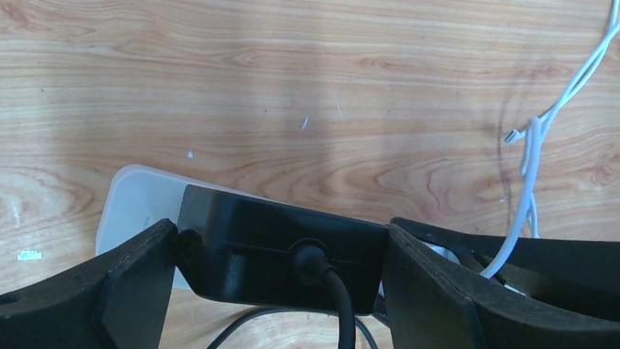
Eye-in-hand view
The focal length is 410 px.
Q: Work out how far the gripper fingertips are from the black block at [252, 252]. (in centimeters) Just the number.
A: 3.1
